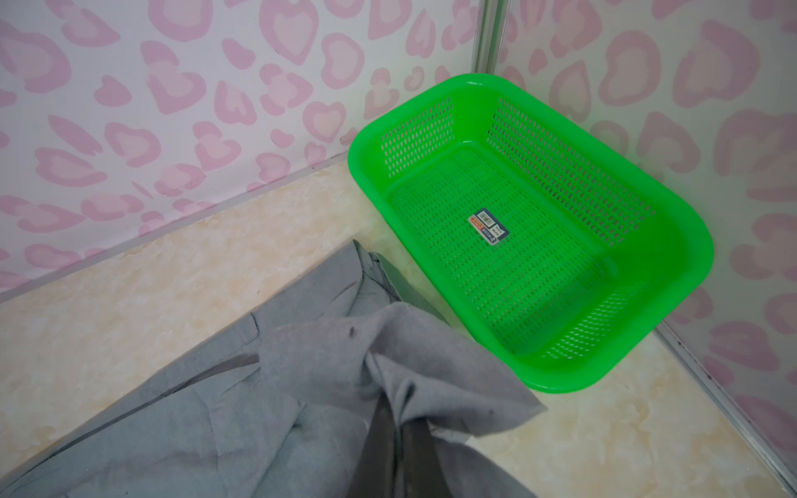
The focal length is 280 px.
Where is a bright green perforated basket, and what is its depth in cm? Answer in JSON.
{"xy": [604, 253], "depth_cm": 36.9}
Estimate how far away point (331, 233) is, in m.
0.437
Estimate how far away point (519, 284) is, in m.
0.365
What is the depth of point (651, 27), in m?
0.281
